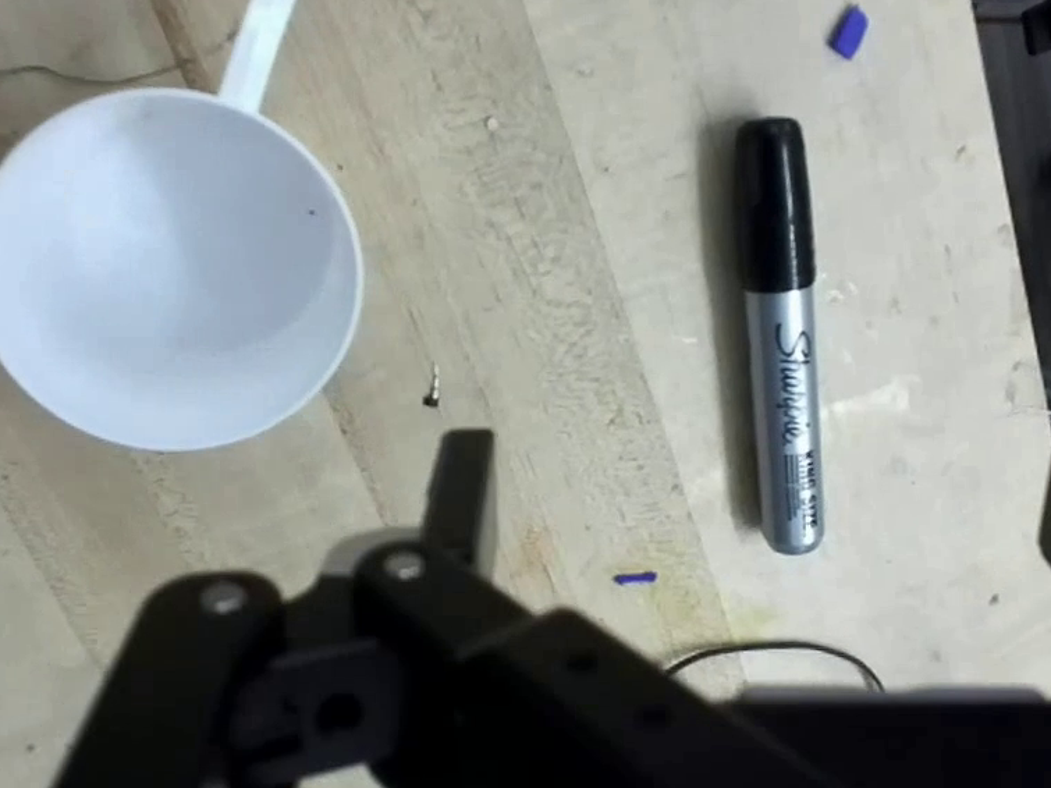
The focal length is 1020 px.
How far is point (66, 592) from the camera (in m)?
0.294
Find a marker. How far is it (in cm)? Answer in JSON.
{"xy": [771, 145], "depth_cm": 29.4}
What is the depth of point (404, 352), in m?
0.301
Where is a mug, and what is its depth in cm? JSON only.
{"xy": [164, 238], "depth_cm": 26.9}
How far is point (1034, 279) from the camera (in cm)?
138.0
